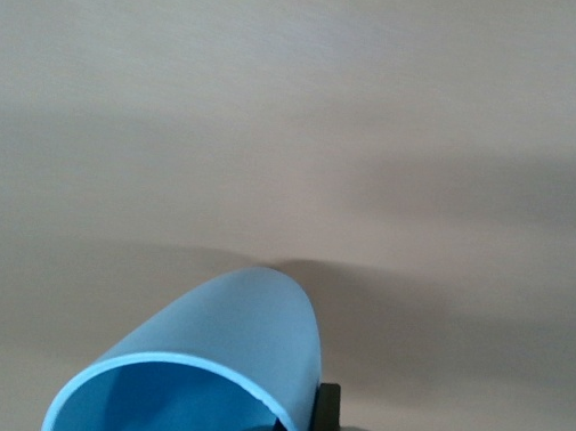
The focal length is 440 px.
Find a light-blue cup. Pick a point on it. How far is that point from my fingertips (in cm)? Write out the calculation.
Where the fingertips would meet: at (316, 411), depth ≈ 16.4 cm
Light-blue cup: at (224, 363), depth ≈ 11.5 cm
Forward = object depth - fingertip depth = 11.5 - 16.4 = -4.9 cm
Right of the fingertips ≈ -2.1 cm
Down from the fingertips ≈ -3.0 cm
Total distance = √(forward² + right² + down²) = √((-4.9)² + (-2.1)² + (-3.0)²) = 6.1 cm
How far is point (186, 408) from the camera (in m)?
0.179
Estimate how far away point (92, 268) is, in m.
0.248
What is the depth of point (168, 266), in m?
0.243
